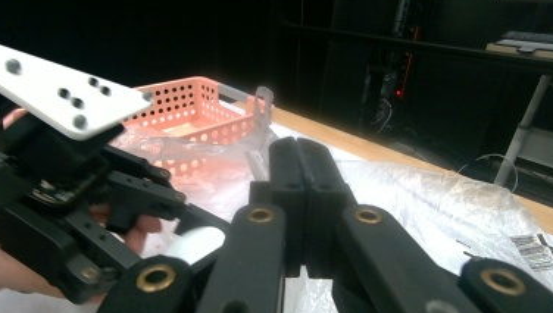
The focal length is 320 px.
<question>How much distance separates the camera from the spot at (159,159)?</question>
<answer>I'd estimate 0.355 m.</answer>
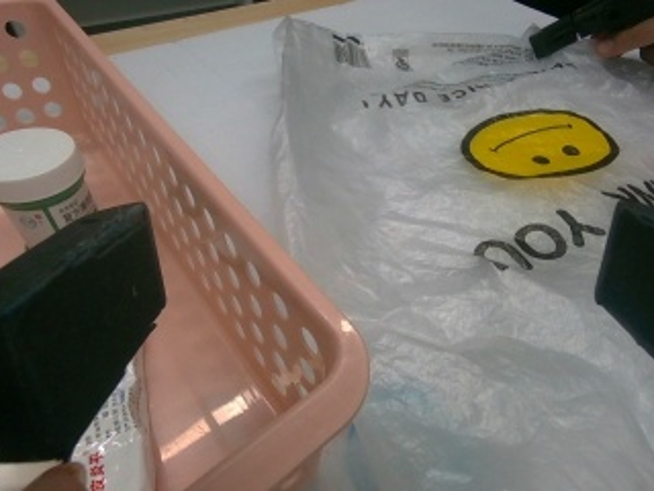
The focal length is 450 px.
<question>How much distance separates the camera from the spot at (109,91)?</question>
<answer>I'd estimate 0.206 m.</answer>
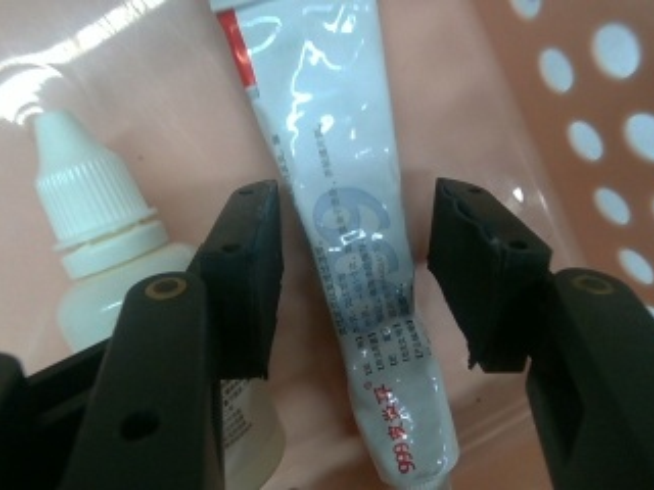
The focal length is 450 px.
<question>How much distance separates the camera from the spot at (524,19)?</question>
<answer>I'd estimate 0.084 m.</answer>
